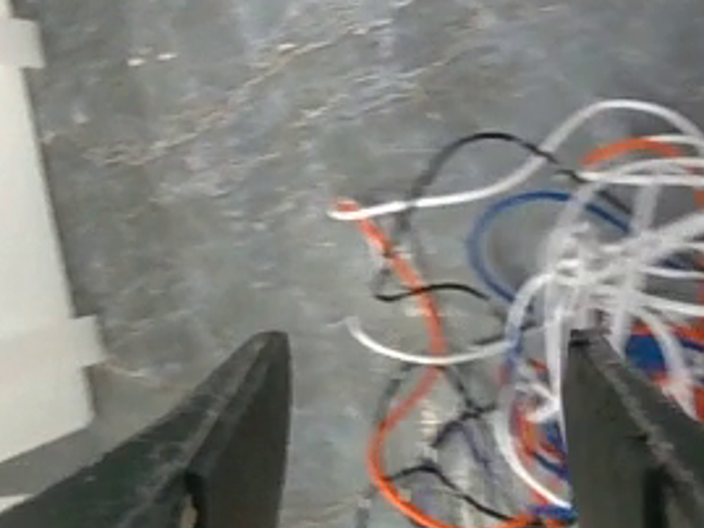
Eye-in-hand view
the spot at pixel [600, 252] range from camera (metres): 0.251
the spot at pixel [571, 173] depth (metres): 0.254
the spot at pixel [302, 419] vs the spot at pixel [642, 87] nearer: spot at pixel [642, 87]
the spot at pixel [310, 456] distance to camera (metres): 0.293
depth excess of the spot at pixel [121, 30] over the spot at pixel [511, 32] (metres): 0.046
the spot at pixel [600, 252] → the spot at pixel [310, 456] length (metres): 0.102
